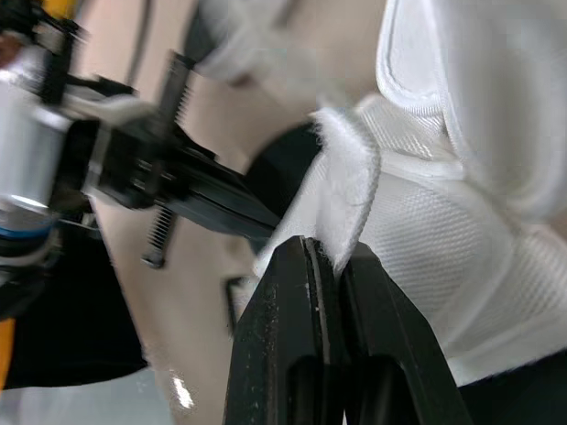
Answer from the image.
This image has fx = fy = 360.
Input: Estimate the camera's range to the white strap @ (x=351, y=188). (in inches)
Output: about 2.9 inches
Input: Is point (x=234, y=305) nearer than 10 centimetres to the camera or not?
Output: nope
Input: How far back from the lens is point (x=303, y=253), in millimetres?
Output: about 74 millimetres
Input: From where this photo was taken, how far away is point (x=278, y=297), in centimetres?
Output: about 6.5 centimetres
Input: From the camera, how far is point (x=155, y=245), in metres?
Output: about 0.213 metres
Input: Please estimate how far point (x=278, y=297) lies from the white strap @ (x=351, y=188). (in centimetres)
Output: about 2.6 centimetres
